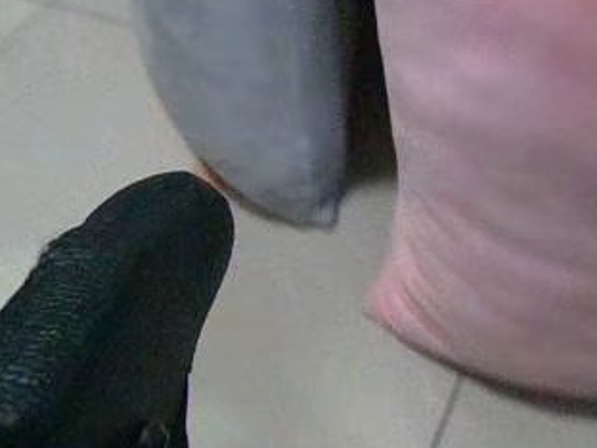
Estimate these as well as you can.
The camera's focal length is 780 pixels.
Checking: how far is the spot at (552,232) from my camera right now in centimetres? 40.7 cm.
what depth is the spot at (175,12) at
(in centimetres) I'd say 49.7 cm.
So how far away from us is the spot at (509,351) in this picture in centimetres? It's roughly 50.7 cm from the lens.
Let me know the depth of the spot at (433,297). (in centimetres) Somewhere near 52.4 cm.
nearer the camera? the spot at (458,404) or the spot at (295,14) The spot at (295,14) sits closer.
what depth is the spot at (192,41) at
(in centimetres) I'd say 50.7 cm.
